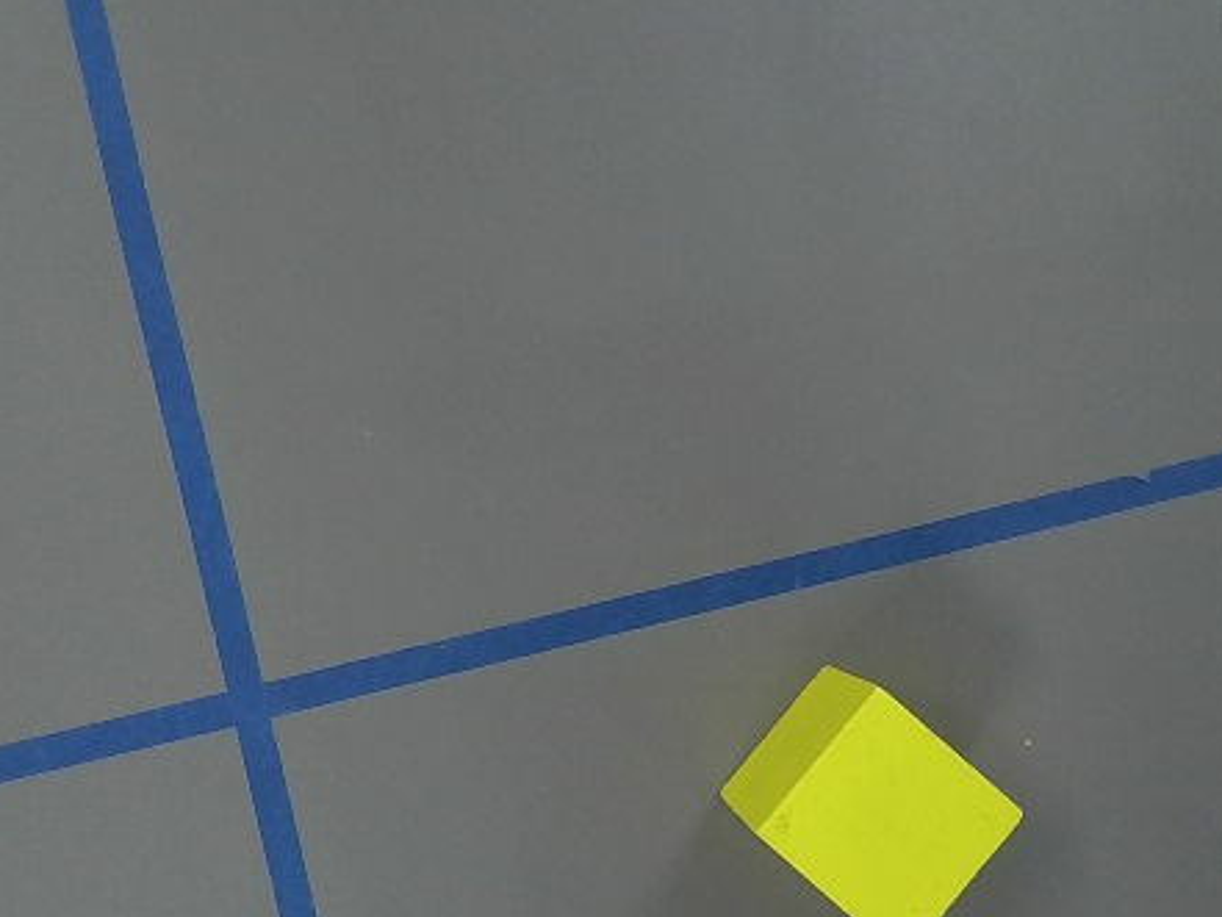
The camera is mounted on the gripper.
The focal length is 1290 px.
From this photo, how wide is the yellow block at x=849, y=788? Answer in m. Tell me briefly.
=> The yellow block at x=849, y=788 measures 0.065 m across.
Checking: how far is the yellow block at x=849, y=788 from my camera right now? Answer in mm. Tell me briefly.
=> The camera sees the yellow block at x=849, y=788 at a depth of 323 mm.
